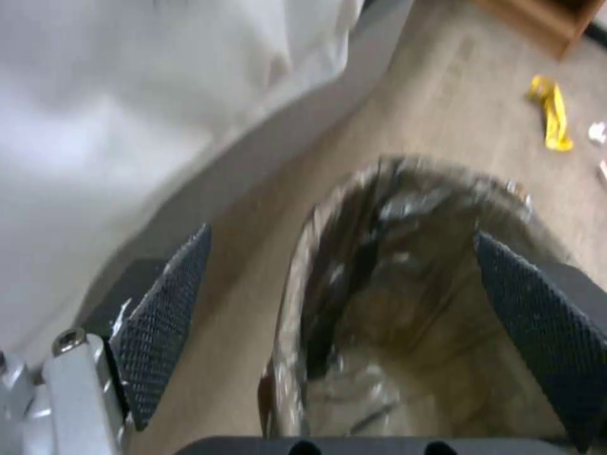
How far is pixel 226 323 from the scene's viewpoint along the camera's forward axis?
404 mm

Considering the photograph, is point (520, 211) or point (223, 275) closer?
point (520, 211)

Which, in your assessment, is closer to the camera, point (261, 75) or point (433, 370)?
point (261, 75)

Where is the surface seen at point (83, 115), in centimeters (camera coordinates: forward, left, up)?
(10.6, 7.6, 2.9)

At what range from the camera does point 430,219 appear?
266 mm

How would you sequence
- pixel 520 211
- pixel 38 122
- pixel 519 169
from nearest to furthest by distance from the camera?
pixel 38 122 → pixel 520 211 → pixel 519 169

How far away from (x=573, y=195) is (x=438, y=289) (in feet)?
2.204

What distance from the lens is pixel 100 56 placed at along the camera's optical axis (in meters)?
0.102

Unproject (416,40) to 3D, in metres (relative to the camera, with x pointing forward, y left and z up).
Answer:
(0.887, -0.327, 0.408)

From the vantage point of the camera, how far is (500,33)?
1043 millimetres

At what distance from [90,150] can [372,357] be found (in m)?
0.356

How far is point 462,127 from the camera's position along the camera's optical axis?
2.465 ft

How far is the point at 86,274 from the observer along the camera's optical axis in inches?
5.83

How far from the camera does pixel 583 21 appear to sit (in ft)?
3.296

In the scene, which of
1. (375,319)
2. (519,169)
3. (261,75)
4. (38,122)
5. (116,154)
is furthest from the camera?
(519,169)

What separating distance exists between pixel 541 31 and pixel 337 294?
4.016ft

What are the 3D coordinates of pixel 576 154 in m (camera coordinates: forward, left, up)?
(0.823, -0.730, 0.150)

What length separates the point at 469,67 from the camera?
2.918ft

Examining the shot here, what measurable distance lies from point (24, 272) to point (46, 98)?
0.171ft

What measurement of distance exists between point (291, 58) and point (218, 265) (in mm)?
274

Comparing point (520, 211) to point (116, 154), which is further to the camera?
point (520, 211)

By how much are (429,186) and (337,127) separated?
1.363ft

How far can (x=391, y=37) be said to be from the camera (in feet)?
2.175
